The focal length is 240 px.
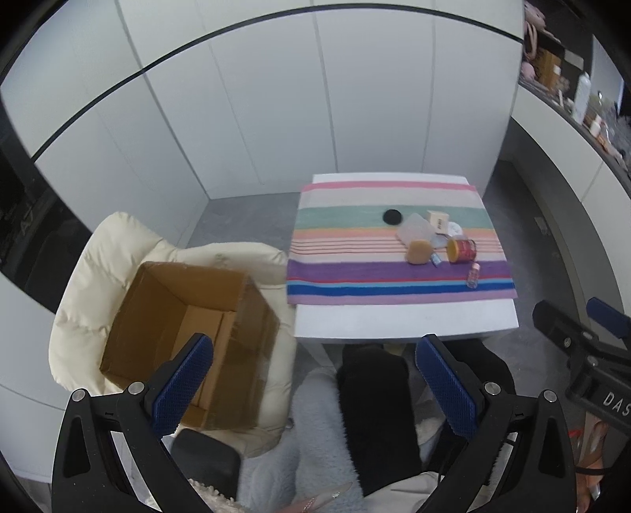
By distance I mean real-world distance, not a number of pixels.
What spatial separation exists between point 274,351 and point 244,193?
1211mm

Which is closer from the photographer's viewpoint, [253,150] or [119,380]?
[119,380]

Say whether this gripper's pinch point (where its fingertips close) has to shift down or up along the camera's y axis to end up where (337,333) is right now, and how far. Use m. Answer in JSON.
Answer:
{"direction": "down", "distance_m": 0.105}

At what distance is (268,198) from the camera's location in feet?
4.710

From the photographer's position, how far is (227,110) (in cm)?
97.0

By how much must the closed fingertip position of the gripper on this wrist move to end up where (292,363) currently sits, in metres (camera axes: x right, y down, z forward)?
(-0.050, 0.196, 0.423)

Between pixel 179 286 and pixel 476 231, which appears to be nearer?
pixel 179 286

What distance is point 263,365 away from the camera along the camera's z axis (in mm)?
484

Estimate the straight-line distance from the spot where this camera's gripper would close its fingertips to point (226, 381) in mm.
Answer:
280

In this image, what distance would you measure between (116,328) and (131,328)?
0.050 m

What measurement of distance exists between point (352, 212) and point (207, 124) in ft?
3.218

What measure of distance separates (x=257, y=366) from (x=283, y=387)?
0.361ft

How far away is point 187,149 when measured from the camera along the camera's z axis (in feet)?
3.895

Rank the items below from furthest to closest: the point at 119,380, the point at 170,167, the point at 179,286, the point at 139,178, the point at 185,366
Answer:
the point at 170,167 → the point at 139,178 → the point at 179,286 → the point at 119,380 → the point at 185,366

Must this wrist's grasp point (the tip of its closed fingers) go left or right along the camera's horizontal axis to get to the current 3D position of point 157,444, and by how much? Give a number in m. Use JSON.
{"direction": "left", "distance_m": 0.042}

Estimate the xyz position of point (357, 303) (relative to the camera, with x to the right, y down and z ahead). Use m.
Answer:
(0.097, 0.080, 0.527)

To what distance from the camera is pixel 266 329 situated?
496mm

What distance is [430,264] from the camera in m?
0.546

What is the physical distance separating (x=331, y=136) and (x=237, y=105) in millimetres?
496

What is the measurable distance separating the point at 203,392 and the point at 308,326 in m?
0.311

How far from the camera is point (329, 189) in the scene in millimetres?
733

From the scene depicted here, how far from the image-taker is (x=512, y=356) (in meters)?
0.743

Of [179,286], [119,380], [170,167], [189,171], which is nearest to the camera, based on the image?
[119,380]

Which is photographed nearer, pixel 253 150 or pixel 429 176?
pixel 429 176

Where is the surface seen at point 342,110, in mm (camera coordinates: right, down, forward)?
(133, -715, 938)

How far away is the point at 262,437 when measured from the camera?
1.384 feet

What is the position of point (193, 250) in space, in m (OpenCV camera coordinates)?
(-0.328, -0.046, 0.601)
